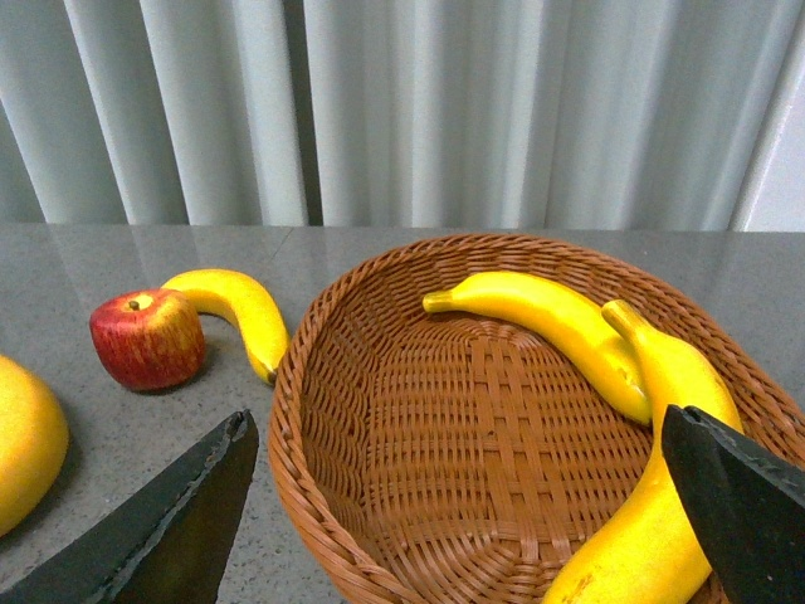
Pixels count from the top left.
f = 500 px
Operator: If I exchange the positions of the long yellow banana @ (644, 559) and the apple, which way does the long yellow banana travel in this photo, left or right?
Robot: Left.
Operator: If the photo were rotated 180 degrees, which side of the apple would the long yellow banana be on, left or right?
Robot: Left.
Operator: Suppose a person claims the long yellow banana is farther from the lens than the apple. Is that person right or wrong?
Robot: Wrong.
Operator: If the camera's view of one object were obstructed by the other after lining them up, which would be getting obstructed, the long yellow banana or the apple?
Robot: The apple.
Operator: For a loop over y counting up from 0 in top-left-origin pixel coordinates, which is reached first, the apple or the long yellow banana?
Robot: The apple.
